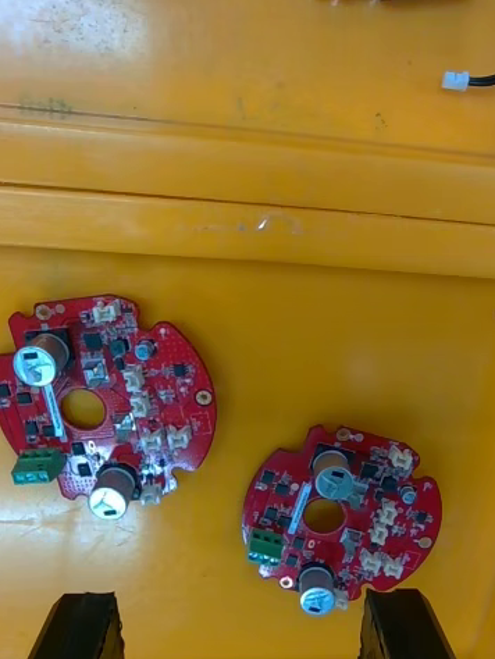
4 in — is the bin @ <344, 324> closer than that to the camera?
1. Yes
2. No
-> 2.
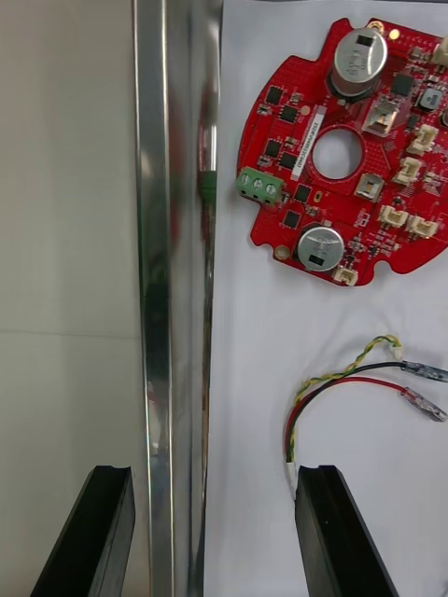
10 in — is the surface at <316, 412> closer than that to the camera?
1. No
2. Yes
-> 2.
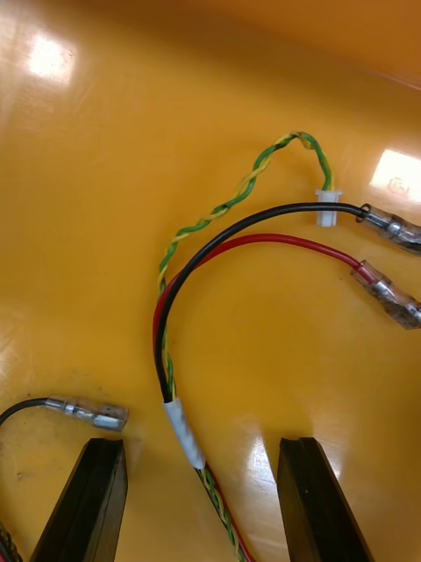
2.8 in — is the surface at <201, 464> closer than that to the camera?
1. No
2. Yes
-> 1.
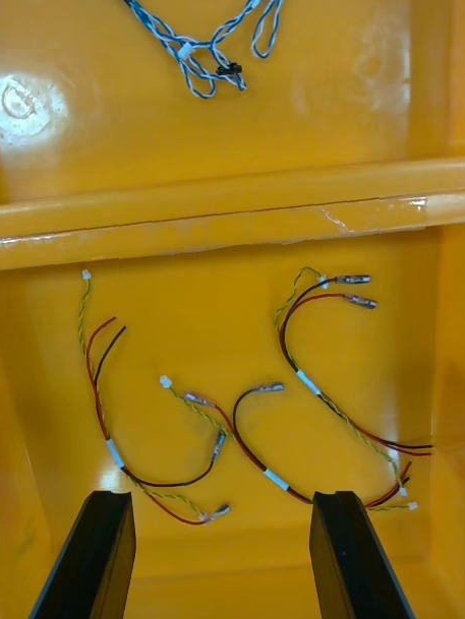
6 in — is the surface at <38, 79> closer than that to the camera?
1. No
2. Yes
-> 1.
